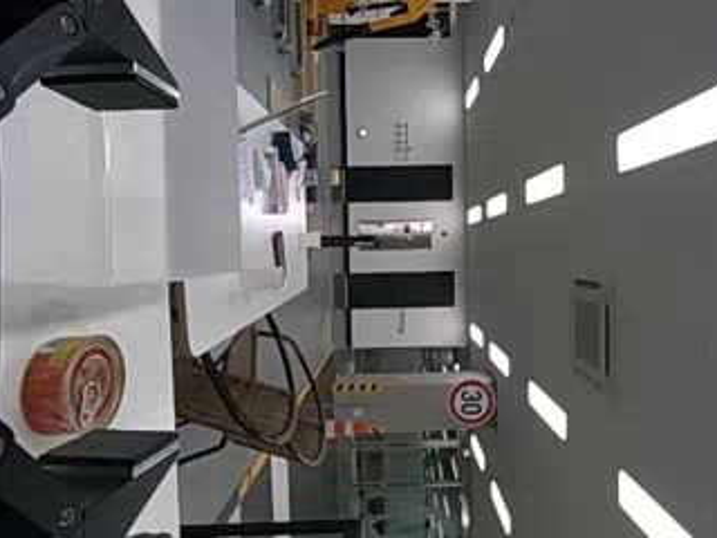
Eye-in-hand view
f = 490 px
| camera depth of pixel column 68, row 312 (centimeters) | 41.5 |
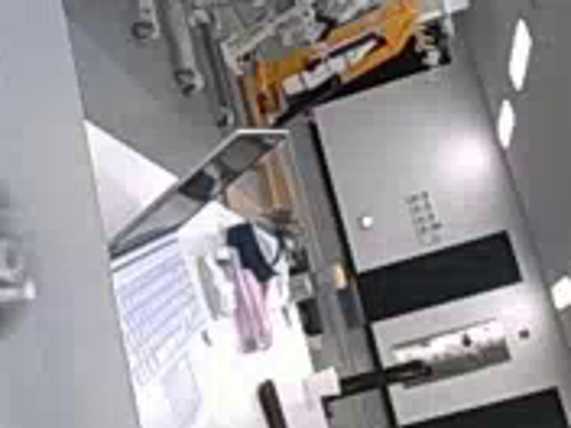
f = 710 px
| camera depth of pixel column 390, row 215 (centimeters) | 809.8 |
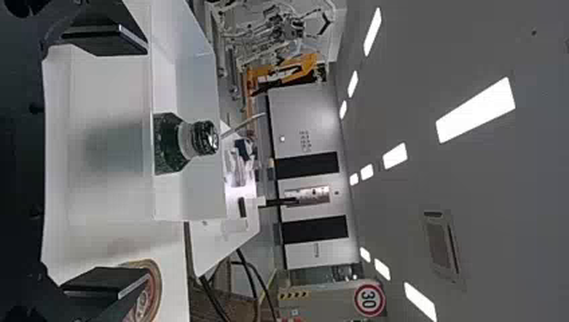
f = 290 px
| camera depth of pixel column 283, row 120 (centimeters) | 844.7 |
